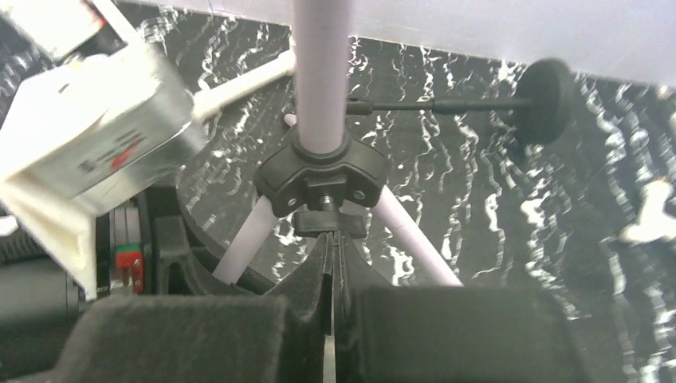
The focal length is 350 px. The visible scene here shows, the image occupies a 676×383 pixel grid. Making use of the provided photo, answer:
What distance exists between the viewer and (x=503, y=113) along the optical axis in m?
0.51

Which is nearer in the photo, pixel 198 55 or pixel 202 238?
pixel 202 238

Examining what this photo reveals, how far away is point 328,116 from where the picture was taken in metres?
0.13

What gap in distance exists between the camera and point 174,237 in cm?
12.7

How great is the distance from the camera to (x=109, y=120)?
85 mm

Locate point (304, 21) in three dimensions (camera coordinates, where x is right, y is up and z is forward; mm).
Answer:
(-10, 51, 101)

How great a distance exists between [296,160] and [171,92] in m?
0.06

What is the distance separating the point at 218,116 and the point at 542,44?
516 millimetres

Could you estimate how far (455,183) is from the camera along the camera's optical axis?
445 mm

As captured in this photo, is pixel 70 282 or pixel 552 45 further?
pixel 552 45

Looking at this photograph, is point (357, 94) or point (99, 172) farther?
point (357, 94)

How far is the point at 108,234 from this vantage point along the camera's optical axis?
119 millimetres

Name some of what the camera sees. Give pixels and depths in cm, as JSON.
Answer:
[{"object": "tripod hub", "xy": [324, 172], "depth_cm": 14.8}]

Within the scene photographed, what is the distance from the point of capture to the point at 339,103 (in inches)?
5.10

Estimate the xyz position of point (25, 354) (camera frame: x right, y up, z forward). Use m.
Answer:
(-0.110, -0.056, 0.120)

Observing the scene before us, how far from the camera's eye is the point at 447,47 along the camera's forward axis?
0.58 metres

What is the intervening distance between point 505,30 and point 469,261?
1.260ft

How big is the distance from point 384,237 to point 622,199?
326mm
